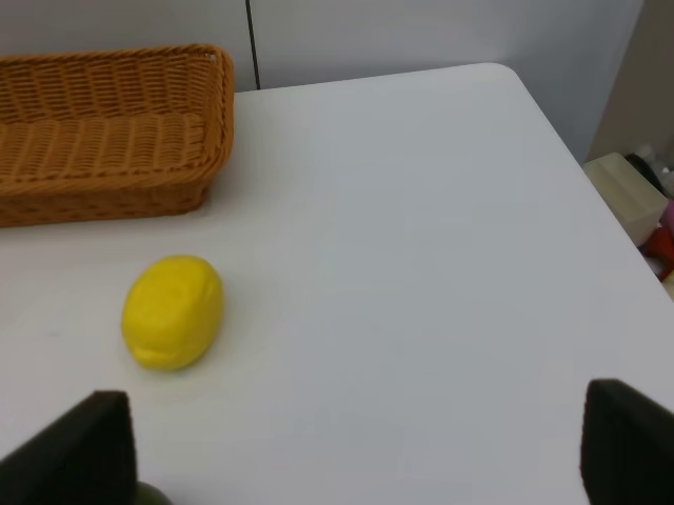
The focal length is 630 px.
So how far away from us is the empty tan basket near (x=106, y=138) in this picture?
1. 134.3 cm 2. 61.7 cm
2.
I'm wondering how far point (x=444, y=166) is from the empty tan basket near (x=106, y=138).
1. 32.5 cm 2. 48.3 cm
1.
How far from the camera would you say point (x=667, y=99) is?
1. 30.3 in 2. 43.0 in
1.
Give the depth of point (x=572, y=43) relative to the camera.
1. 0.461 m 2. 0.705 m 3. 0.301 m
2.
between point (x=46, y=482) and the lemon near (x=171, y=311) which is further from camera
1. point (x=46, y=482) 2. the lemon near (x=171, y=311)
2.
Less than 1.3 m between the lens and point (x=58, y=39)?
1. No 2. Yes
2.
